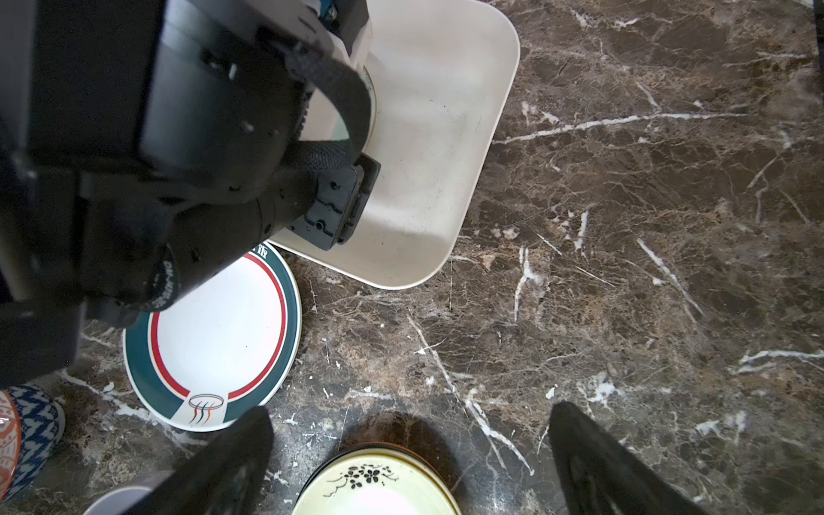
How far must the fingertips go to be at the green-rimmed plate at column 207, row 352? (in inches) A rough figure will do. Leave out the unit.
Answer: 11
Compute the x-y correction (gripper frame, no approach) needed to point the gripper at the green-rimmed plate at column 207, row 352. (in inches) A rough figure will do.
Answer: 8 to the left, then 5 down
